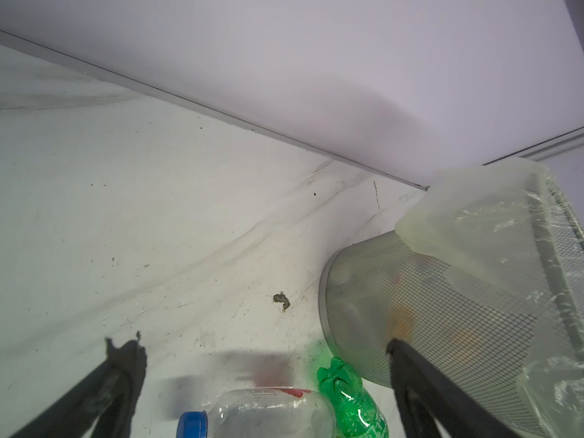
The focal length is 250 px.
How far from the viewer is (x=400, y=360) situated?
0.09 m

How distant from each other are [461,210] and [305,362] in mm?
280

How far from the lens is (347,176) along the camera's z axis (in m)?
0.57

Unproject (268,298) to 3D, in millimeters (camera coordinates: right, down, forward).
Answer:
(-37, 109, 363)

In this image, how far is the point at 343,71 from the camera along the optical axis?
0.38 metres

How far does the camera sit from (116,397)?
7.4cm

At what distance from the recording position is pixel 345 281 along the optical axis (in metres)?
0.39

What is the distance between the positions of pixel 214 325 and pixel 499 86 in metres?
0.58

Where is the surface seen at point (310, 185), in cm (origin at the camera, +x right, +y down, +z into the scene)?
(3.3, -6.1, 48.5)

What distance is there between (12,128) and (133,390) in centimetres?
31.6

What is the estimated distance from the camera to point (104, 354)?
0.762 feet

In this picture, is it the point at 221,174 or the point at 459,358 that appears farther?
the point at 221,174

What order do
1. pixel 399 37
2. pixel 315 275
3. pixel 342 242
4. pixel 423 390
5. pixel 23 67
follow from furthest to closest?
pixel 342 242
pixel 315 275
pixel 399 37
pixel 23 67
pixel 423 390

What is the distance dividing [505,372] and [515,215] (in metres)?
0.12

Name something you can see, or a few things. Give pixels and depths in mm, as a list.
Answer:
- bin (436,303): 279 mm

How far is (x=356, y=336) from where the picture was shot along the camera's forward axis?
363mm

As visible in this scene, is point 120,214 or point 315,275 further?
point 315,275

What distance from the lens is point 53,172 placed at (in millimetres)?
243
